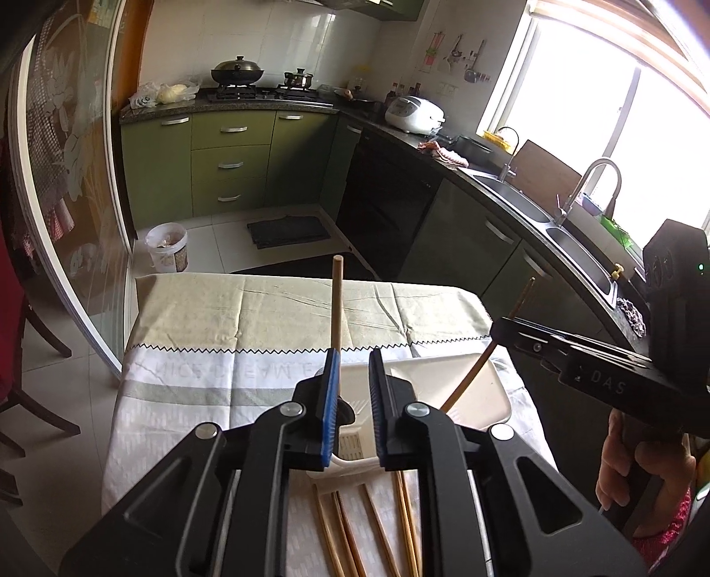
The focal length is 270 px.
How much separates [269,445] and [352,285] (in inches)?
15.54

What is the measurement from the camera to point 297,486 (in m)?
0.226

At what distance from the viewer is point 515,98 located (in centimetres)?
108.8

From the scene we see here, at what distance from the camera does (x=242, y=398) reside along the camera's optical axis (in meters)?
0.279

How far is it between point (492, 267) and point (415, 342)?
2.165ft

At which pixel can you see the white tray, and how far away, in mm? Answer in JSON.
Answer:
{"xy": [497, 400], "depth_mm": 178}

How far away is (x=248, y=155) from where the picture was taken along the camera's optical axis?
4.431 ft

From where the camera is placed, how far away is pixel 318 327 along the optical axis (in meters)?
0.379

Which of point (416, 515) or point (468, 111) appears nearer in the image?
point (416, 515)

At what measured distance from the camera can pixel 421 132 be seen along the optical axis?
1279mm

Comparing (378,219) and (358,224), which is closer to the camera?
(378,219)

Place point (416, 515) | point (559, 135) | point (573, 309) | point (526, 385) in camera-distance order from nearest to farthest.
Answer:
point (416, 515) < point (573, 309) < point (526, 385) < point (559, 135)

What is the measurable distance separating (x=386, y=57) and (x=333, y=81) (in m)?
0.457

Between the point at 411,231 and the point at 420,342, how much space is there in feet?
2.903

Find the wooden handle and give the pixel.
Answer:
(336, 306)

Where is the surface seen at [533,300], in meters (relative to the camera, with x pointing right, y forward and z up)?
(0.607, 0.772, -0.030)

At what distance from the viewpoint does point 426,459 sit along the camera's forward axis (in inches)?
2.38

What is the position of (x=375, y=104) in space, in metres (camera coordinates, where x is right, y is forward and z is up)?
(0.150, 1.509, 1.246)

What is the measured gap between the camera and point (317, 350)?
351 millimetres
